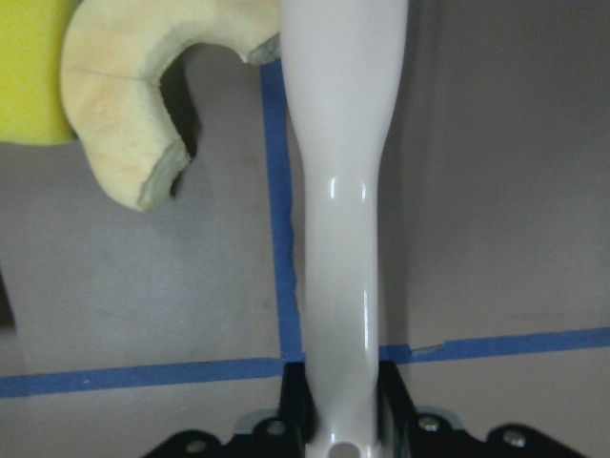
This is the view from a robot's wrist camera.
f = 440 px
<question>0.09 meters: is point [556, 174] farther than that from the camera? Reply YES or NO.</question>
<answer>YES</answer>
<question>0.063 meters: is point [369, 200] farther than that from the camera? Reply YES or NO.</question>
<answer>YES</answer>
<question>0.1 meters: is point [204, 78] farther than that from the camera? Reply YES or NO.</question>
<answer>YES</answer>
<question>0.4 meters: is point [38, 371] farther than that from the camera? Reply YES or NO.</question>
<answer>NO</answer>
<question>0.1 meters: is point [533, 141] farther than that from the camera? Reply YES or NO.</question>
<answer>YES</answer>
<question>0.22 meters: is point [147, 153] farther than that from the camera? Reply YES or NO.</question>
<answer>NO</answer>
